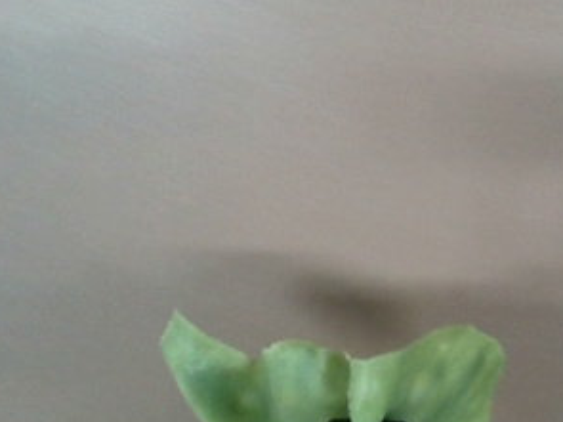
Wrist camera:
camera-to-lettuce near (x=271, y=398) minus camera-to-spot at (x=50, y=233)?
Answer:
-96 mm
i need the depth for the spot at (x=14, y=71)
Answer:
254 mm
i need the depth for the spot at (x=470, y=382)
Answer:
162 mm
